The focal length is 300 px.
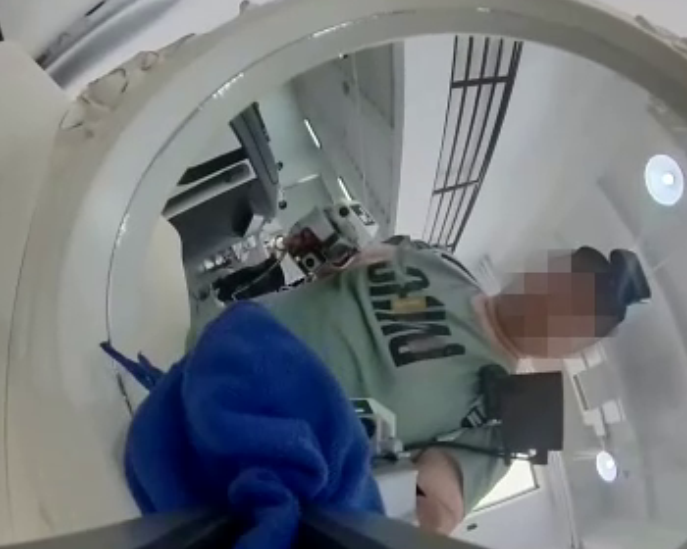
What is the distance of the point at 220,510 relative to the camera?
0.069m

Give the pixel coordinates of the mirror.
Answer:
(515,208)

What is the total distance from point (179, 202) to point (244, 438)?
88.6 centimetres

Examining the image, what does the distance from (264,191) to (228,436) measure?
0.917m

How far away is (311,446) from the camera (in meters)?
0.089

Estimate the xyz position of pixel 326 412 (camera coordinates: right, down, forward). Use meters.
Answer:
(-0.004, 0.049, 0.099)

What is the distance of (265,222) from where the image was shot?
101.8 centimetres

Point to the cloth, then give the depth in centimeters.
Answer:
(250, 420), 8.9 centimeters

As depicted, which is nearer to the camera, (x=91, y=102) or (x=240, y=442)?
(x=240, y=442)

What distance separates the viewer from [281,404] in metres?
0.096

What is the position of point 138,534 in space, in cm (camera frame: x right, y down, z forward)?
(-5.1, 6.7, 4.5)

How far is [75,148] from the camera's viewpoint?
212 millimetres

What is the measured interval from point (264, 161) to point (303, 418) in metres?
0.906

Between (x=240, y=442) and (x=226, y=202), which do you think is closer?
(x=240, y=442)

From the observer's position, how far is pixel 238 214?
37.17 inches

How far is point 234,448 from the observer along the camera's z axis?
82 millimetres

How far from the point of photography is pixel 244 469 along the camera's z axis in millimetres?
79

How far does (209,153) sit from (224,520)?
0.859 m
